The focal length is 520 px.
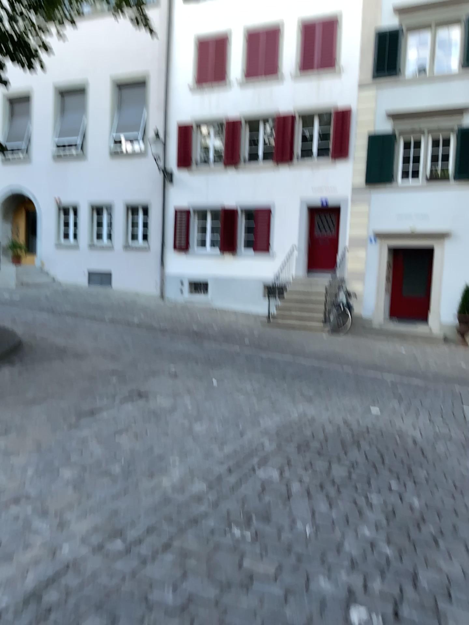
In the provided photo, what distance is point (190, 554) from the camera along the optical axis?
2.46 metres

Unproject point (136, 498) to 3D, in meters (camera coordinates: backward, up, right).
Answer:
(-3.02, -1.11, -0.56)

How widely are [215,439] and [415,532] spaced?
5.83ft

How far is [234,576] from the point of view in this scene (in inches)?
91.3

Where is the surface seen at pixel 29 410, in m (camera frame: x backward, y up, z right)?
(-4.40, -0.88, -1.73)

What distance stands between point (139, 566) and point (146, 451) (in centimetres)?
151

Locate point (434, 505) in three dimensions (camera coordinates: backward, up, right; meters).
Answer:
(-3.38, -1.30, 1.30)

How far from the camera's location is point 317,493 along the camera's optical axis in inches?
134

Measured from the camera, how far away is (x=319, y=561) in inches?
99.8

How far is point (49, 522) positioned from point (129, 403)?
2339 millimetres

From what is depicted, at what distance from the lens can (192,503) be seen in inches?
119

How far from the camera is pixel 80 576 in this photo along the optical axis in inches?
86.7

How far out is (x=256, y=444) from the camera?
427 centimetres

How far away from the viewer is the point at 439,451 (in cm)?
456

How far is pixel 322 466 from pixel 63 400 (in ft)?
7.89

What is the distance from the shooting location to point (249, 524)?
284cm
